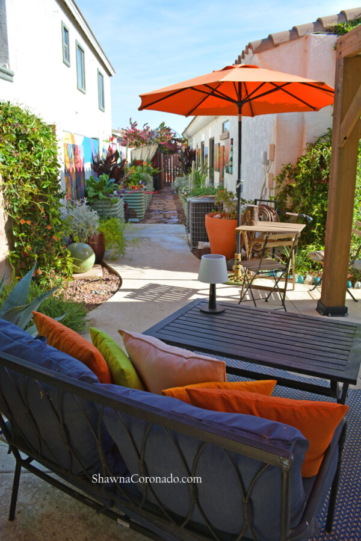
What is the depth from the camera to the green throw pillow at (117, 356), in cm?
173.6
